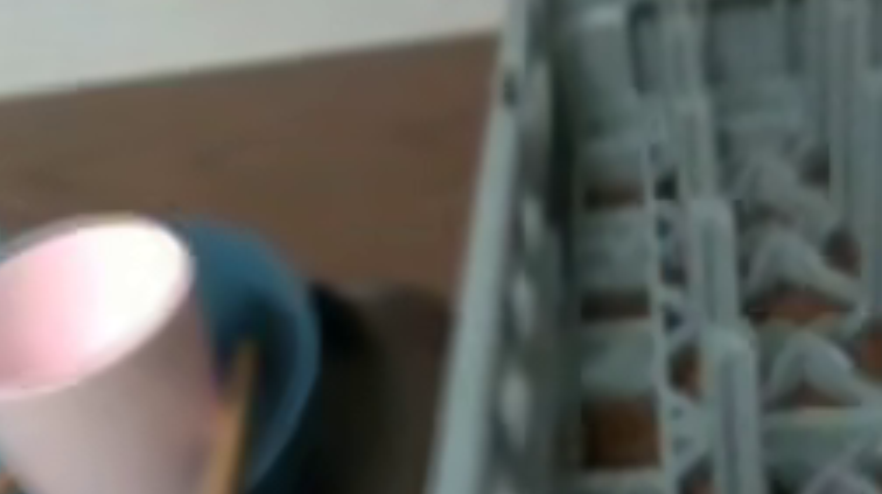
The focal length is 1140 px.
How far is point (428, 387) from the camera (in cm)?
39.5
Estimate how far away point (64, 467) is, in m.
0.315
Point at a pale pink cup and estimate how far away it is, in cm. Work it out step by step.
Pixel: (75, 376)
Edges: (7, 470), (202, 315)
Span in pixels = √((202 − 7)² + (470 − 315)²) = 249 px
Actual span ≈ 6.9 cm
Depth = focal length × actual span ÷ span in pixels = 1140 × 6.9 ÷ 249 = 31.6 cm
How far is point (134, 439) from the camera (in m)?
0.314
